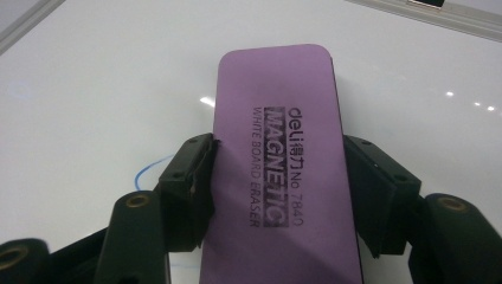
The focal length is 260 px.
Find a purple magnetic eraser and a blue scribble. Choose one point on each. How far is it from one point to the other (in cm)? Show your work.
Purple magnetic eraser: at (280, 240), depth ≈ 7.4 cm
Blue scribble: at (136, 182), depth ≈ 12.9 cm
Gap across the image ≈ 6.6 cm
Depth gap = 12.9 − 7.4 = 5.5 cm
Total distance = √(gap across the image² + depth gap²) = √(6.6² + 5.5²) = 8.6 cm
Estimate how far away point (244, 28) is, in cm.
16.2
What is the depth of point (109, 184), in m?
0.131
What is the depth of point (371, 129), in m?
0.125
